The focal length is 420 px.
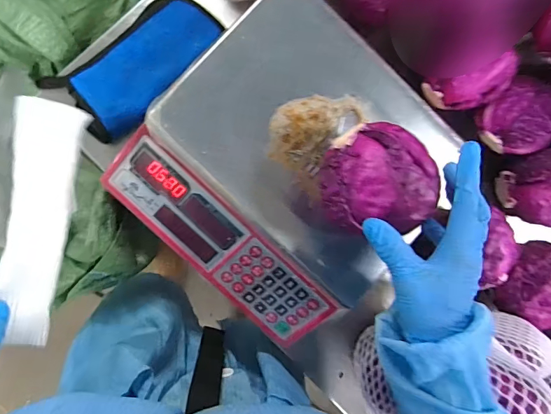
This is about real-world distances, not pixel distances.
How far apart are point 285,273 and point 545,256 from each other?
1.011 ft

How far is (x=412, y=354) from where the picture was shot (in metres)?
0.332

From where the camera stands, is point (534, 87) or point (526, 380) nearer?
point (526, 380)

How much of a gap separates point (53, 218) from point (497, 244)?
0.468 metres

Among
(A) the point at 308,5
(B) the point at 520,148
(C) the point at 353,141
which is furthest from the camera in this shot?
(B) the point at 520,148

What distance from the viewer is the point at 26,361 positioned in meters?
0.892

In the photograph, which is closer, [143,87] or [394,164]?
[394,164]

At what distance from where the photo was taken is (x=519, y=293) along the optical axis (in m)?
0.526

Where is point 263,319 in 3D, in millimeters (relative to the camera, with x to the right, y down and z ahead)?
(-15, 132, 500)

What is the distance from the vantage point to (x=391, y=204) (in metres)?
0.352

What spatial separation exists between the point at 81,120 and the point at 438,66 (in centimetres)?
40.9

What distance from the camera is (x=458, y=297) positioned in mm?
347

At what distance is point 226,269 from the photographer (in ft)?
1.598

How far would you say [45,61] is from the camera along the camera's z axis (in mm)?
572

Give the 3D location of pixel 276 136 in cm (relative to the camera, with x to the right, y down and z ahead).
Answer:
(0.0, -7.4, 43.4)

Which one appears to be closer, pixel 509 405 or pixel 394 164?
pixel 394 164

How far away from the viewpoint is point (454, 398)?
1.114ft

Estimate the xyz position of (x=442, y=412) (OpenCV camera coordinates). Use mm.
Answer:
(129, 160, 344)

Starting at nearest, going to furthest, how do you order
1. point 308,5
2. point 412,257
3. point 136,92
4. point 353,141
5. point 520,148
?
point 412,257, point 353,141, point 308,5, point 136,92, point 520,148

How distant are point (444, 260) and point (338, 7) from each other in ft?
1.213

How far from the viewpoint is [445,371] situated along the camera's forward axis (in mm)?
329

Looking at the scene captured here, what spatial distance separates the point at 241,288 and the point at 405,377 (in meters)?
0.200

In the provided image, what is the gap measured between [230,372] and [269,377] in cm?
4.5
